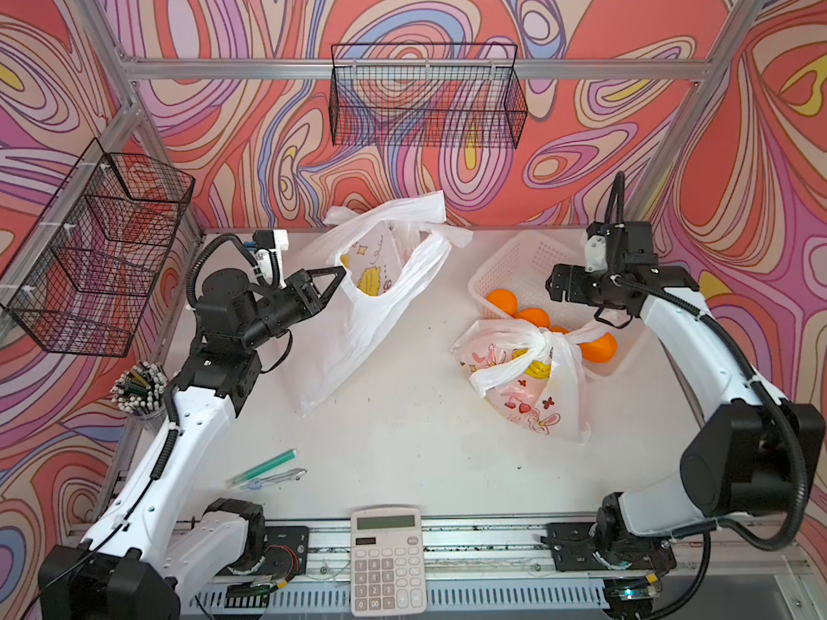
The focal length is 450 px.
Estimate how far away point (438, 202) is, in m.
0.759
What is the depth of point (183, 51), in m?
0.897
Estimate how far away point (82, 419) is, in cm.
80.4
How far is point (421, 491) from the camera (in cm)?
81.7
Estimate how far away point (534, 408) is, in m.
0.826
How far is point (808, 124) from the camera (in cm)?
72.9
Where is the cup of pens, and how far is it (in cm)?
(135, 386), 77.1 cm
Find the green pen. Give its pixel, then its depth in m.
(233, 479), 0.812 m
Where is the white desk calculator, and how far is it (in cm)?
(388, 552), 73.0 cm
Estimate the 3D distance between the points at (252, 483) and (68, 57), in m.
0.822
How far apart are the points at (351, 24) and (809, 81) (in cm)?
78.2
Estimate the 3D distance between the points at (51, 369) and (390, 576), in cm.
64.8
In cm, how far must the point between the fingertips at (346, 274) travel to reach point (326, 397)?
25.9
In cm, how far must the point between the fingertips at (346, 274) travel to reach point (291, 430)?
32.4
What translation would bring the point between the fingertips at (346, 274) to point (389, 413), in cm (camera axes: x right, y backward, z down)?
6.6, -20.1, 28.2
